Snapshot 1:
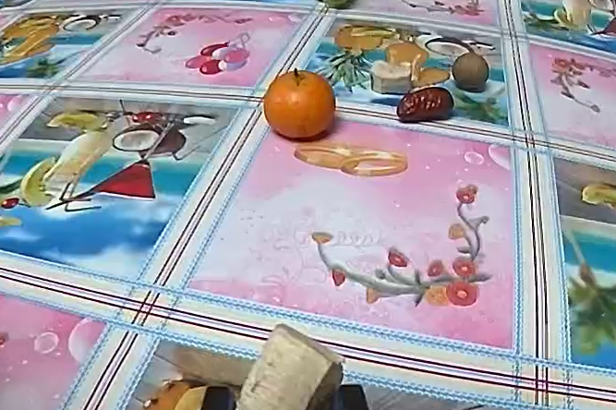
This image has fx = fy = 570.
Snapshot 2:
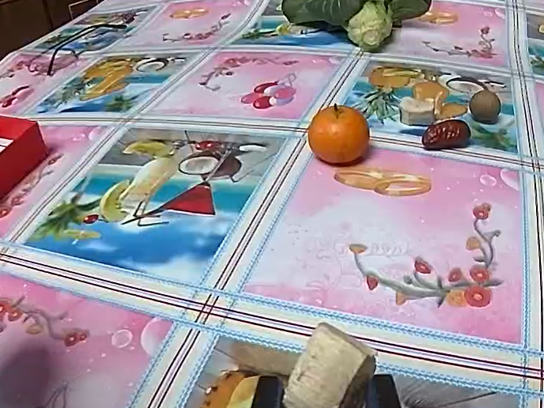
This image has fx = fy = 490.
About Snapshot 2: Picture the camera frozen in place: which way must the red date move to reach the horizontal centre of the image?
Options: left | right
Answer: left
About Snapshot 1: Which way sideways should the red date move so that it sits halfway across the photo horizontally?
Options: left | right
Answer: left
